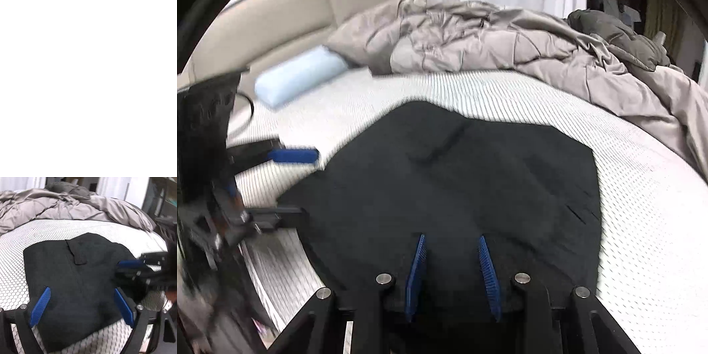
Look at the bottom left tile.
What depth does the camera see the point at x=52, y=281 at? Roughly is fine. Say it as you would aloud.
Seventeen centimetres.
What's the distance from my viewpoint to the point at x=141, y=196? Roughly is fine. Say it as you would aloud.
One hundred seventy-one centimetres.
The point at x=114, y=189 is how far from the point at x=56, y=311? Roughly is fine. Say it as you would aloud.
Two hundred seventy-eight centimetres.
